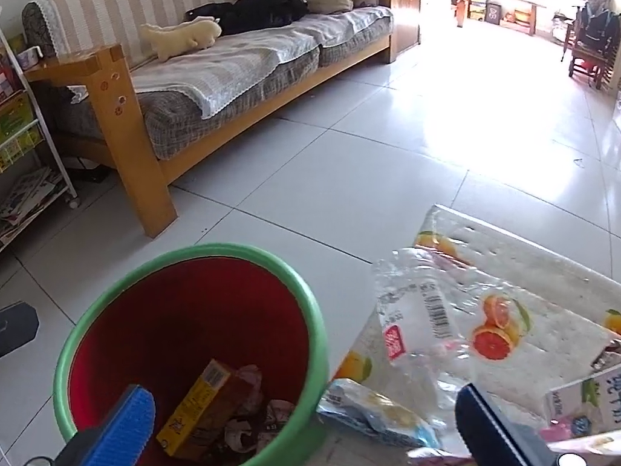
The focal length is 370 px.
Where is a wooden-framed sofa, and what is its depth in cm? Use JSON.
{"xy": [235, 60], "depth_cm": 105.3}
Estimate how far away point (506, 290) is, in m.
0.344
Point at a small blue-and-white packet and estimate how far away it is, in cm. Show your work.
Pixel: (367, 414)
Endpoints: (375, 436), (392, 400)
Size in the image = sqrt((392 - 375)^2 + (436 - 400)^2) = 40 px
Physical size: about 2.8 cm
Depth = focal length * physical size / size in the image = 370 * 2.8 / 40 = 25.9 cm
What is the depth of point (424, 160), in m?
1.279
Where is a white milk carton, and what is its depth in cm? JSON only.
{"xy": [609, 399], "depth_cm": 20.0}
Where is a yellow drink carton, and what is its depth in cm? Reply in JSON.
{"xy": [193, 408], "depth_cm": 40.6}
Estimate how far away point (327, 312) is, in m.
0.881
